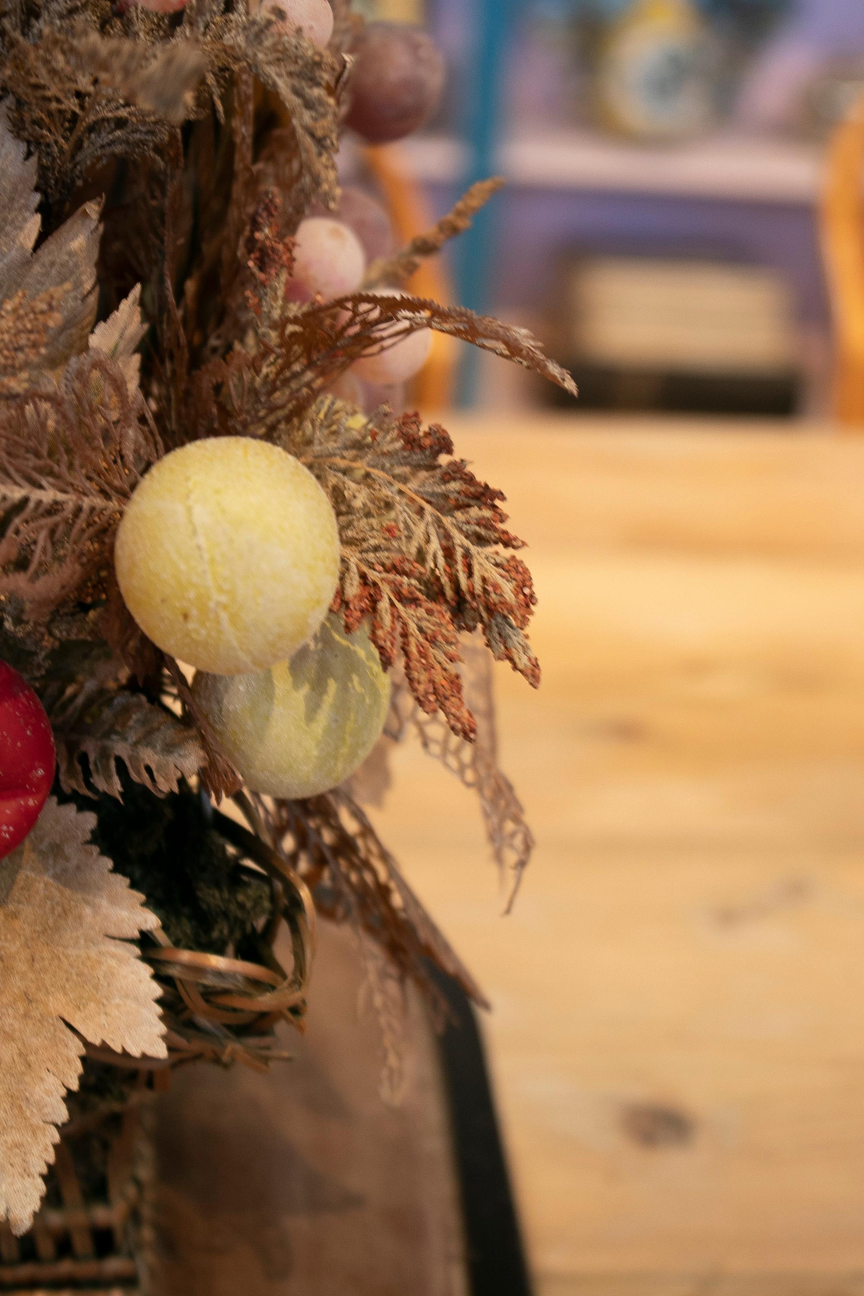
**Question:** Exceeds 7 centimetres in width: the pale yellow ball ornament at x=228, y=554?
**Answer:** No.

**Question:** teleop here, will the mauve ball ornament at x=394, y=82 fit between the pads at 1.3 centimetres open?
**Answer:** No.

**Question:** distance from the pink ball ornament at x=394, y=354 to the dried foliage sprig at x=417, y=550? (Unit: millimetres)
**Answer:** 86 millimetres.

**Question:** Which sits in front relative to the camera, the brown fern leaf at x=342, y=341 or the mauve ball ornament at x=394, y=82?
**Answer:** The brown fern leaf.

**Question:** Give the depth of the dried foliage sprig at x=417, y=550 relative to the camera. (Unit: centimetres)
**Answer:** 39.7 centimetres.

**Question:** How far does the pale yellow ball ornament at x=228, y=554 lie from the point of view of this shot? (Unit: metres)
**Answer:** 0.367 metres.

